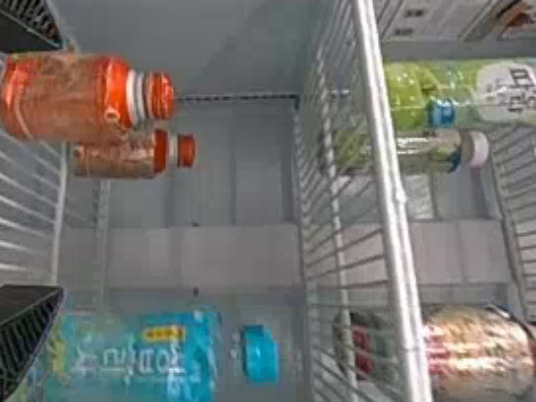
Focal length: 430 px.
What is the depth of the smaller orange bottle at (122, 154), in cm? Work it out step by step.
Physical size ~ 12.5 cm
Endpoints: (73, 154), (194, 154)
Apparent size = 194 - 73 = 121 px
Depth = focal length * physical size / apparent size = 430 * 12.5 / 121 = 44.4 cm
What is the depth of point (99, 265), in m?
0.590
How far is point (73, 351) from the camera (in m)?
0.285
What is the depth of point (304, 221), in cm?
59.3
